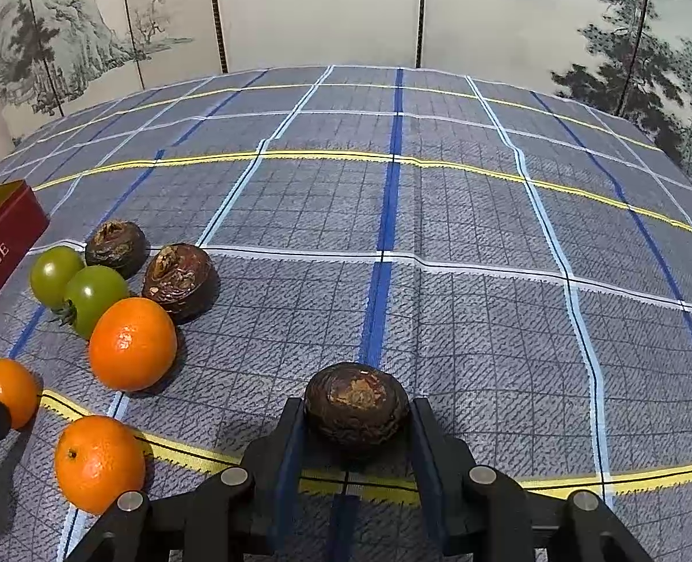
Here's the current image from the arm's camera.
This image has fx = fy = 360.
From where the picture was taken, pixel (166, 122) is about 14.3 in away.
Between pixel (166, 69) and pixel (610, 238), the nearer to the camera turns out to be pixel (610, 238).
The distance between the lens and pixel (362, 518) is 3.8 in.
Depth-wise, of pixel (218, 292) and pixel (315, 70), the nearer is pixel (218, 292).
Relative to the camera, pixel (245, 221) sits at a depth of 8.1 in.
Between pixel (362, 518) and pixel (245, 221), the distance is 6.7 in.
